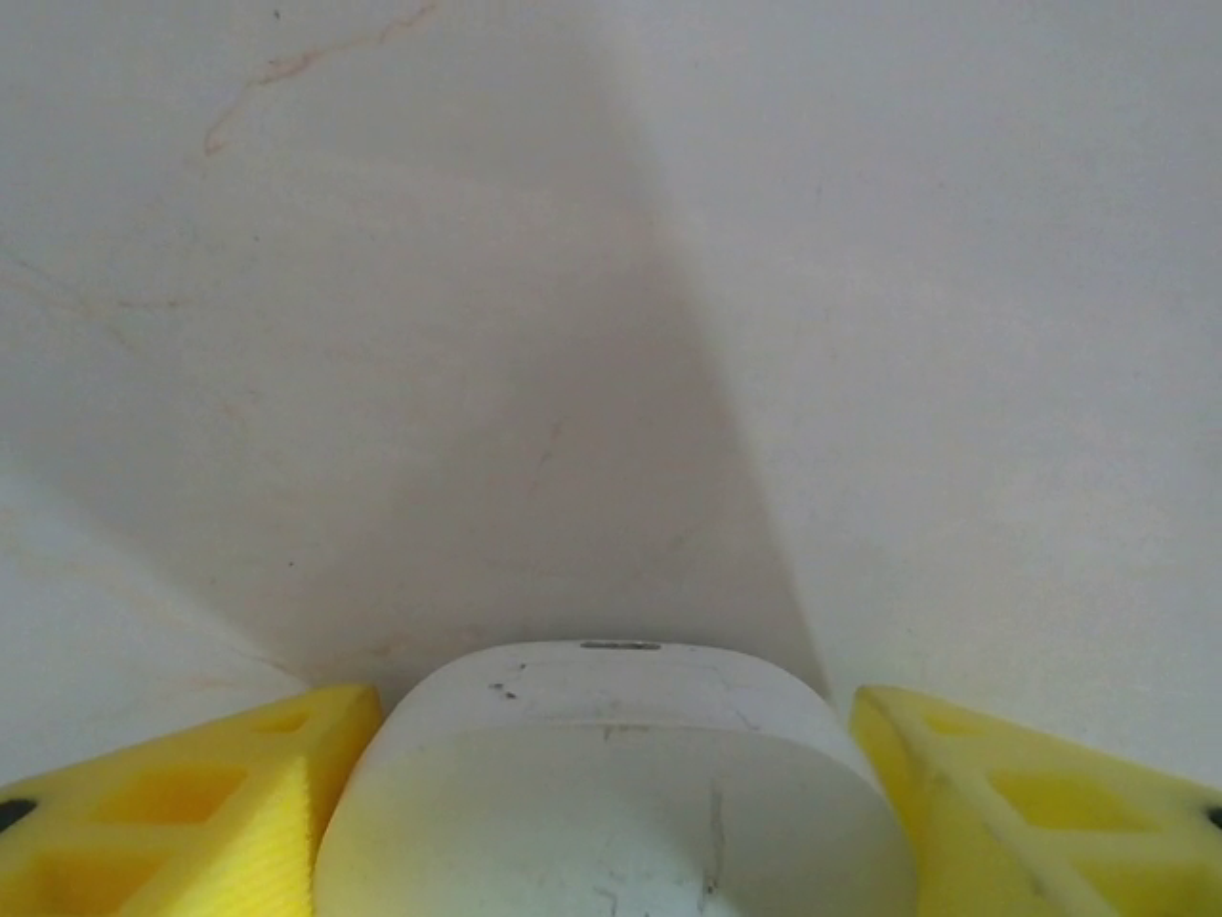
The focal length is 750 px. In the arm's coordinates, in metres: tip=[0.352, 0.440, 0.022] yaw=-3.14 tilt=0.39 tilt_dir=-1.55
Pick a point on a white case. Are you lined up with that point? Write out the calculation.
White case: pixel (611, 784)
Where the gripper would land: (618, 727)
Offset right in the picture ≈ 0.000 m
Offset up in the picture ≈ 0.002 m
Picture right, in the arm's axes = (cos(yaw), sin(yaw)) = (cos(-3.14), sin(-3.14)) = (-1.000, -0.002)
Picture up, in the arm's axes = (-sin(yaw), cos(yaw)) = (0.002, -1.000)
Move = offset right × picture right + offset up × picture up = 0.000 × (-1.000, -0.002) + 0.002 × (0.002, -1.000) = (0.000, -0.002) m
New position = tip + move = (0.352, 0.440) + (0.000, -0.002) = (0.352, 0.438) m
Length of the move = √(0.000² + (-0.002)²) = 0.002 m
Lined up (within 0.02 m)? 0.002 < 0.02, so yes
